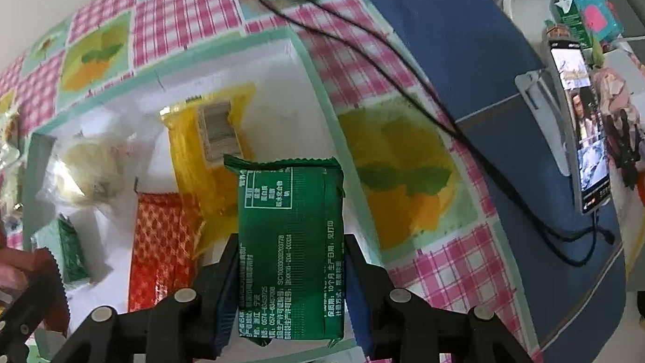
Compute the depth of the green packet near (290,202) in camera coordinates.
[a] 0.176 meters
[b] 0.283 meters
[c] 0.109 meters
[c]
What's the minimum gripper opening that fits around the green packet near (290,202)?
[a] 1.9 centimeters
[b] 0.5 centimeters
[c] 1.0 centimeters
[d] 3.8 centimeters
[d]
